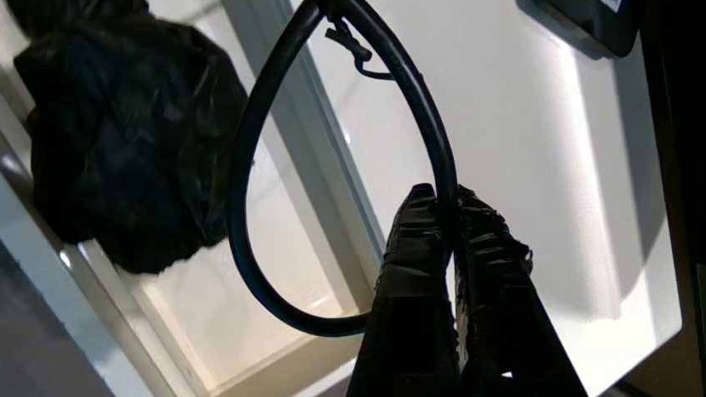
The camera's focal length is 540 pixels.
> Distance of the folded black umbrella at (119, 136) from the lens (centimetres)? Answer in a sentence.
The estimated depth of the folded black umbrella at (119, 136) from the camera is 34.2 centimetres.
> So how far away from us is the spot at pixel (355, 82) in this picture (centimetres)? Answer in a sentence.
The spot at pixel (355, 82) has a depth from the camera of 35.7 centimetres.
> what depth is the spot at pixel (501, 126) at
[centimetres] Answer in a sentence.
The distance between the camera and the spot at pixel (501, 126) comes out to 41.1 centimetres.
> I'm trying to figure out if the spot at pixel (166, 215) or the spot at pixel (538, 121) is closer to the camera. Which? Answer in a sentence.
Between the spot at pixel (166, 215) and the spot at pixel (538, 121), the lens is nearest to the spot at pixel (166, 215).
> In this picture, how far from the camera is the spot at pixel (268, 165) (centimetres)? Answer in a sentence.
The spot at pixel (268, 165) has a depth from the camera of 47.4 centimetres.
